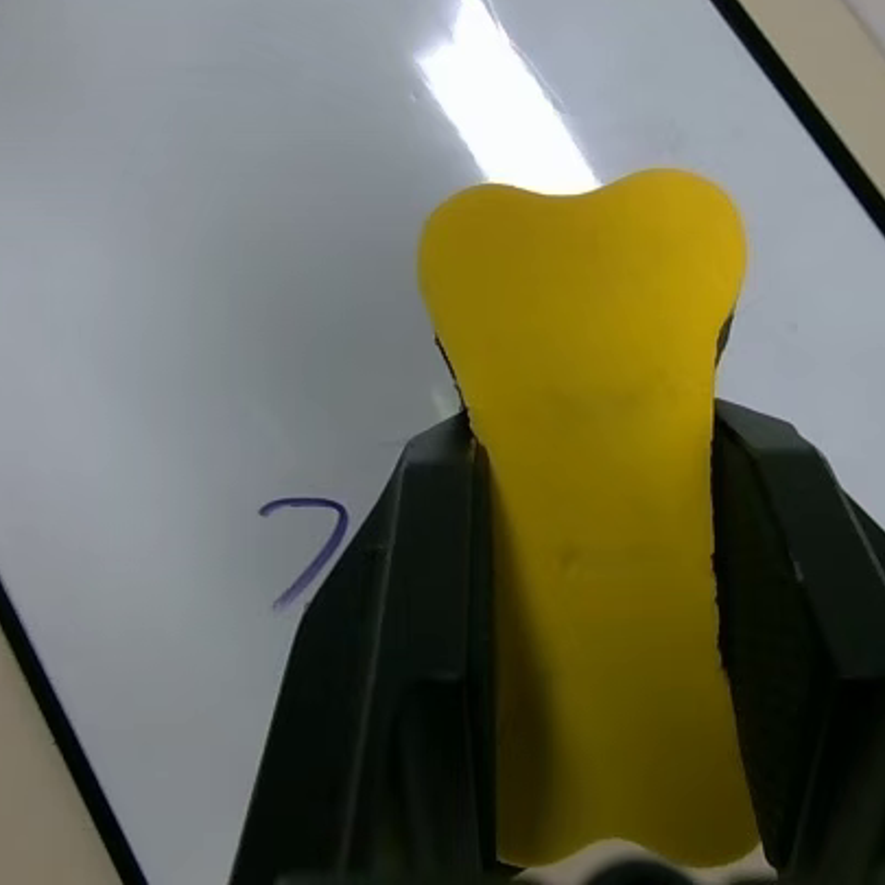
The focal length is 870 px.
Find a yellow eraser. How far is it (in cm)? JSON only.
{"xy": [577, 307], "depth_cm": 8.5}
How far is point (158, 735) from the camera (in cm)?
17.3
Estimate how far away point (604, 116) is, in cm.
17.9
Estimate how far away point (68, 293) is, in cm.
18.3
